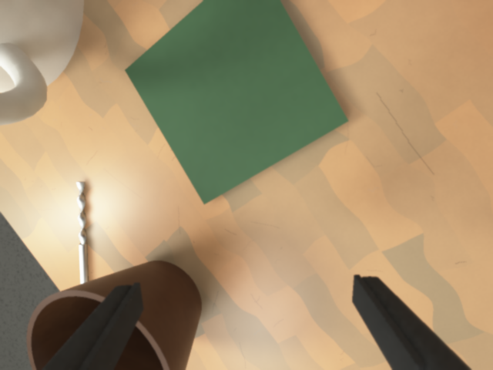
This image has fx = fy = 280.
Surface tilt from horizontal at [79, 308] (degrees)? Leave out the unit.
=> 77
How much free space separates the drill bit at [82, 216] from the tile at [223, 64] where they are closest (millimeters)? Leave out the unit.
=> 54
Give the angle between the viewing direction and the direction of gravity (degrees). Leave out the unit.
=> 19
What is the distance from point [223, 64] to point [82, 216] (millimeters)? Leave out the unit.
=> 106
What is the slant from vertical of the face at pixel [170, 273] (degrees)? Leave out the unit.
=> 14
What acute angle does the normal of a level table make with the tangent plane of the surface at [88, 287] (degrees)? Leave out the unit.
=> 11
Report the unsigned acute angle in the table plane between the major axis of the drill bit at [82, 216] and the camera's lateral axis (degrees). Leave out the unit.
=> 84
